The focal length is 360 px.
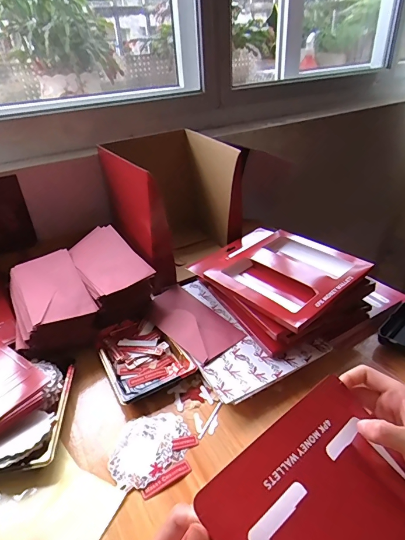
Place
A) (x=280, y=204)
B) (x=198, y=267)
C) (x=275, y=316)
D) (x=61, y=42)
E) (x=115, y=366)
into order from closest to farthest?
(x=275, y=316), (x=115, y=366), (x=198, y=267), (x=61, y=42), (x=280, y=204)

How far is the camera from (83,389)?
51.8 centimetres

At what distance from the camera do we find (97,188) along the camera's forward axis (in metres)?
0.757

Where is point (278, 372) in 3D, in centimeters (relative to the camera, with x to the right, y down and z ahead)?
(10.3, 13.9, 48.5)

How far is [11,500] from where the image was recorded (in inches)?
15.32

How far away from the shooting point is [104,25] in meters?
1.071

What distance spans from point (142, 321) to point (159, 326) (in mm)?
47

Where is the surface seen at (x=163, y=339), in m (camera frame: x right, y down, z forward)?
(-0.063, 0.111, 0.570)

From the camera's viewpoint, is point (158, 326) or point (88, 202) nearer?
point (158, 326)

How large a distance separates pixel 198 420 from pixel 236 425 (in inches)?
1.89

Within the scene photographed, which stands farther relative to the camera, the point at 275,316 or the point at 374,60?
the point at 374,60

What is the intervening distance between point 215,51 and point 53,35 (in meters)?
0.422

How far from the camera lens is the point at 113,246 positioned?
0.646 meters

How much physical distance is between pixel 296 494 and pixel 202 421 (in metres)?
0.197

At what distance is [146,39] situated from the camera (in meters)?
1.239

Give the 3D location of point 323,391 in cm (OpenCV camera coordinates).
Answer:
(11.9, 12.0, 35.3)

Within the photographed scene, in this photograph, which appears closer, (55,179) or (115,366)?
(115,366)

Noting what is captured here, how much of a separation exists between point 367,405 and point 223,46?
79.9 cm

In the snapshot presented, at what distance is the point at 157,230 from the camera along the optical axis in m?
0.619

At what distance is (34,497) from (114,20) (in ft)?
4.411

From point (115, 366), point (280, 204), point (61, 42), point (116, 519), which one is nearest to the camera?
point (116, 519)

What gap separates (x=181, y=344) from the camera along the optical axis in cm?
53.6

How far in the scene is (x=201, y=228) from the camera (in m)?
0.894
